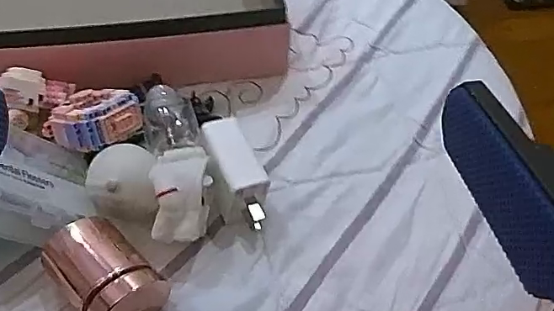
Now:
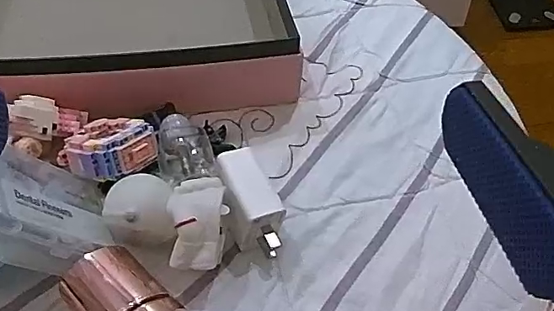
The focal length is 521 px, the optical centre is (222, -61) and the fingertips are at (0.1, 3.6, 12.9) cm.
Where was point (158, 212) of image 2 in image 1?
[140, 182]
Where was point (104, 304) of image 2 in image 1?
[85, 275]
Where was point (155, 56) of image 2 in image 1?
[142, 27]
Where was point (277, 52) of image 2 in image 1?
[264, 22]
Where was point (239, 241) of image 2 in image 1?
[224, 213]
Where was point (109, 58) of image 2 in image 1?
[97, 29]
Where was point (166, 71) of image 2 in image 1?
[153, 42]
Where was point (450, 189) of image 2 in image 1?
[442, 163]
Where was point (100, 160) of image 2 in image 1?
[83, 130]
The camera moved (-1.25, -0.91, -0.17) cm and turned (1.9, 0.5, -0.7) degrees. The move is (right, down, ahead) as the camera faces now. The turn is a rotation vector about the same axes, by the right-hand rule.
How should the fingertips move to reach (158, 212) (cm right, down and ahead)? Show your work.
In image 1: (140, 182)
Lens distortion: large, but it mostly cancels out here
Corrected for the turn = (140, 182) rotated by (-1.9, -0.5, 0.7) degrees = (131, 203)
Shift in x = 131 - 158 = -27 px
Pixels from centre = 131 - 222 = -91 px
Depth = (focal length · move right - pixels from centre · move ahead) / shift = (521 · (-1.25) - (-91) · (-0.17)) / (-27) = (-651.25 - 15.47) / (-27) = -666.72 / (-27) = 24.7 cm
Right of the camera ≈ -3.4 cm
Down from the camera ≈ 14.5 cm
Offset = (right, down, depth) - fingertips = (-3.4, 14.5, 24.7) - (0.1, 3.6, 12.9) = (-3.5, 10.9, 11.8) cm
Between the fingers? no
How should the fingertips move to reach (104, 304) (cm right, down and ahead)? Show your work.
In image 1: (85, 275)
Lens distortion: too large to triangulate
Depth by eye ≈ 19.5 cm
Right of the camera ≈ -5.5 cm
Down from the camera ≈ 17.1 cm
Offset = (right, down, depth) - fingertips = (-5.5, 17.1, 19.5) - (0.1, 3.6, 12.9) = (-5.6, 13.5, 6.6) cm
Between the fingers? no
